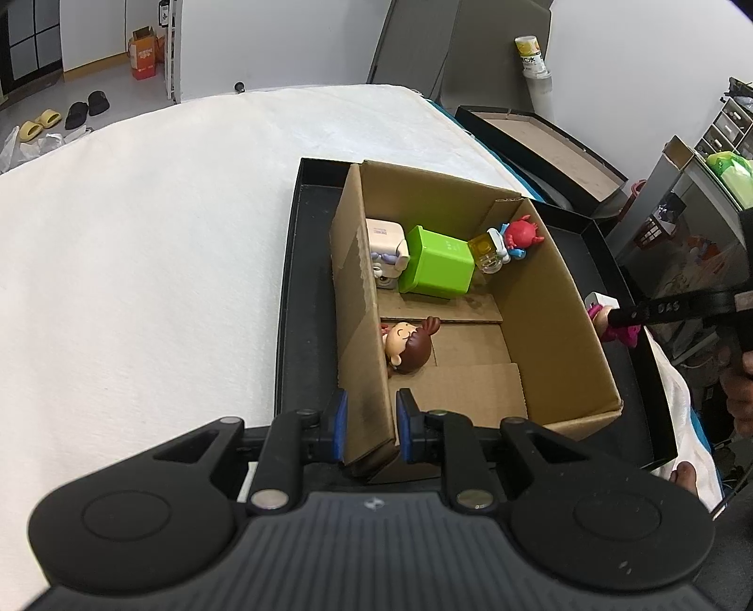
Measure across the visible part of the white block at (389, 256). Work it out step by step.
Physical size ≈ 5.4 cm
Opposite edges: (384, 221), (394, 286)
Apparent size = sqrt((394 - 384)^2 + (286 - 221)^2) = 66 px
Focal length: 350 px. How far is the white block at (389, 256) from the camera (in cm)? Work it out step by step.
Depth = focal length * physical size / apparent size = 350 * 5.4 / 66 = 28.6 cm
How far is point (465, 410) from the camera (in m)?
0.250
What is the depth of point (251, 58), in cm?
112.8
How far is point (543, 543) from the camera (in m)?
0.045
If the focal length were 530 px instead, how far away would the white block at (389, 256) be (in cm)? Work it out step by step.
Depth = focal length * physical size / apparent size = 530 * 5.4 / 66 = 43.4 cm
